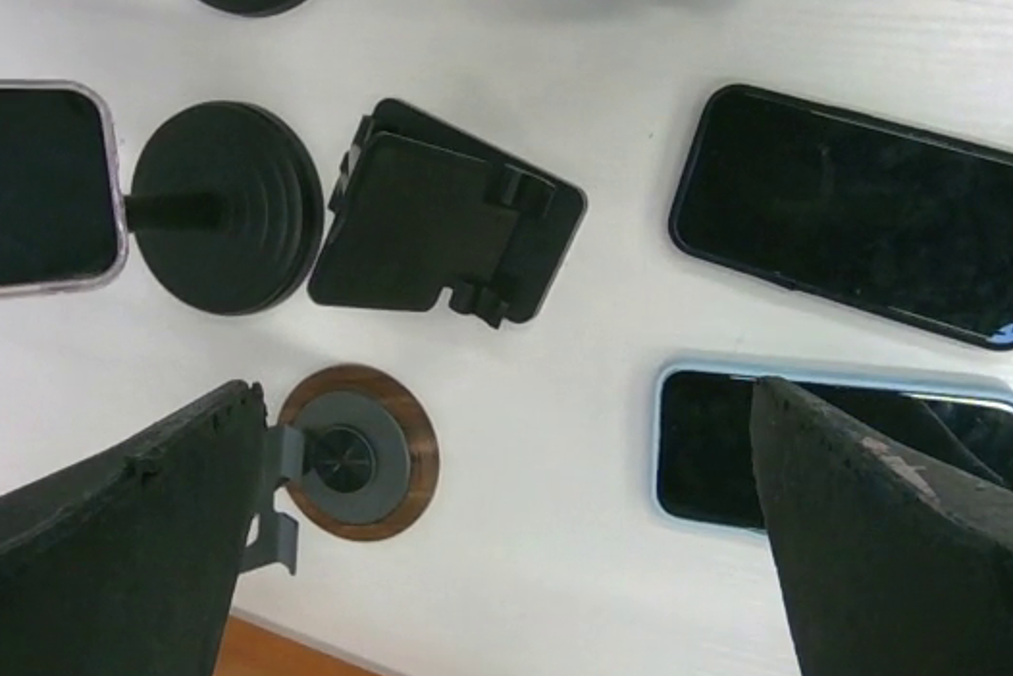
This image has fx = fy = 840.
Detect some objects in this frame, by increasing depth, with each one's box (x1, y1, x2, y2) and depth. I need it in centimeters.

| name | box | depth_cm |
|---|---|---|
| black phone stand | [308, 100, 585, 327] | 31.9 |
| black phone stand | [125, 102, 325, 316] | 42.5 |

